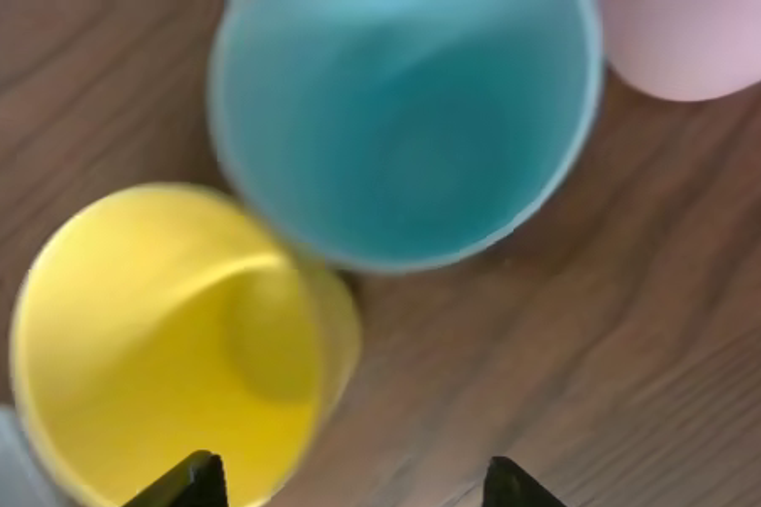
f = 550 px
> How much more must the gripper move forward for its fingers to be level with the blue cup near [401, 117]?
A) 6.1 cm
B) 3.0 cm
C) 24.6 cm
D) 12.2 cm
D)
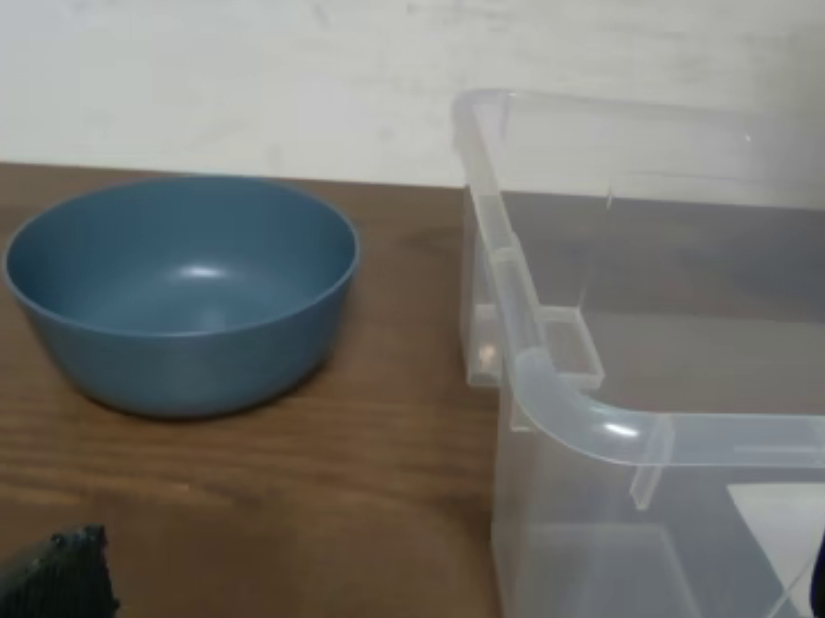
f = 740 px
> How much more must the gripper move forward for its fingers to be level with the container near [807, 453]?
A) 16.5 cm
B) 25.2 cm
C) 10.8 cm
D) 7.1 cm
D)
